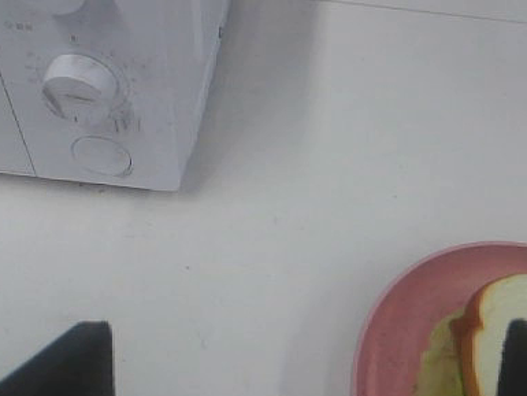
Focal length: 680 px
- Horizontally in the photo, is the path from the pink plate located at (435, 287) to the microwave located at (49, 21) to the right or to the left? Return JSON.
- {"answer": "left"}
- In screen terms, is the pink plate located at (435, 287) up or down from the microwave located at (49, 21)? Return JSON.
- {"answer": "down"}
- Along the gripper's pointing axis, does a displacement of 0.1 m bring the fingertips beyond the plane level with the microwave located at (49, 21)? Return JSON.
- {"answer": false}
